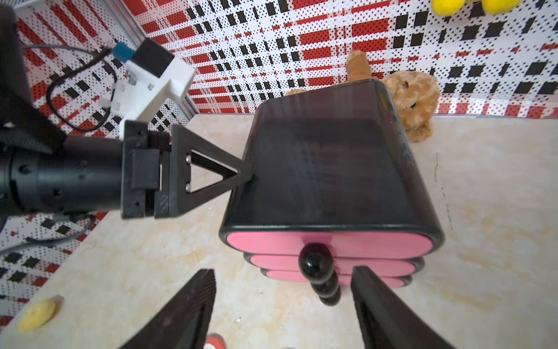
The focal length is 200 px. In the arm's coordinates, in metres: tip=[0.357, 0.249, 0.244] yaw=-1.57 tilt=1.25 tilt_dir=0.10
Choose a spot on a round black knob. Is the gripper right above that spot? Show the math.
Round black knob: at (314, 257)
Going straight down, the gripper lands at: (331, 342)
Offset right in the image ≈ 0.009 m, ignoring height (the point only appears left of the landing spot because of the viewpoint)
Offset up in the image ≈ 0.035 m
Image right, in the arm's axes = (cos(yaw), sin(yaw)) = (cos(-1.57), sin(-1.57)) = (0.001, -1.000)
Image up, in the arm's axes = (-sin(yaw), cos(yaw)) = (1.000, 0.001)
Move = offset right · image right + offset up · image up = 0.009 · (0.001, -1.000) + 0.035 · (1.000, 0.001) = (0.035, -0.009) m
Target = tip + move = (0.357, 0.249) + (0.035, -0.009) = (0.392, 0.240) m
Length of the move = √(0.035² + (-0.009)²) = 0.036 m
Lined up (within 0.02 m)? 0.036 ≥ 0.02, so no
